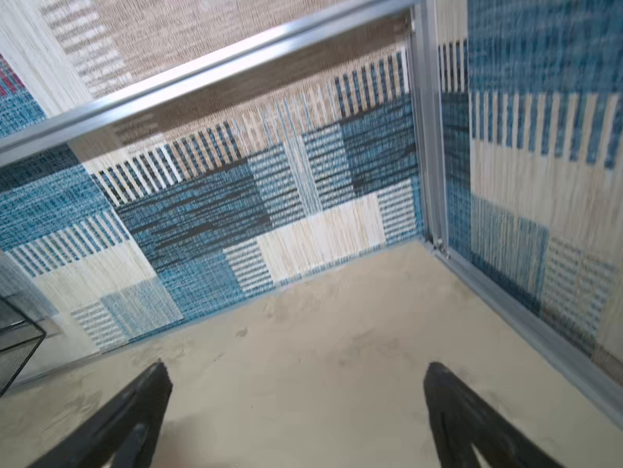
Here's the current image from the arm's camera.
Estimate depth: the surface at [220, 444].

32.5 cm

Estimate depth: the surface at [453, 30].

36.3 cm

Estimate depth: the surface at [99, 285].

50.0 cm

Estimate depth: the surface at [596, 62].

23.3 cm

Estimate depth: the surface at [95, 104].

33.8 cm

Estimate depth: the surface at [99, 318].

52.7 cm

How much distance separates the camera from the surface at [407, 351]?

35.8 cm

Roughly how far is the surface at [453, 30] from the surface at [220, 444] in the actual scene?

58.9 cm

